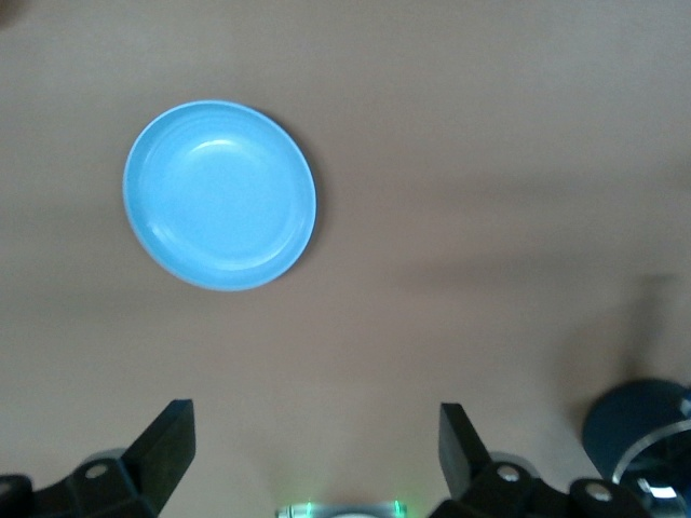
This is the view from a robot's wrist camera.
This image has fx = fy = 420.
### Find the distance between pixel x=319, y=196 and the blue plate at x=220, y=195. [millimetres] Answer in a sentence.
Going straight from pixel x=319, y=196 to the blue plate at x=220, y=195 covers 106 mm.

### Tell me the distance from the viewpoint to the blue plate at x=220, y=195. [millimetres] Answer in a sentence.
From the lens, the blue plate at x=220, y=195 is about 449 mm away.

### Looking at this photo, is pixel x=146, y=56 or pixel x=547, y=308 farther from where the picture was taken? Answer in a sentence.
Of pixel x=146, y=56 and pixel x=547, y=308, the one sitting further away is pixel x=547, y=308.

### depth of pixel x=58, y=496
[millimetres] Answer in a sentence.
The depth of pixel x=58, y=496 is 101 mm.

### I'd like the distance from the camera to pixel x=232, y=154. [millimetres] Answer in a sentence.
Relative to the camera, pixel x=232, y=154 sits at a depth of 434 mm.

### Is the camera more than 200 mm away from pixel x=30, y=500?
no

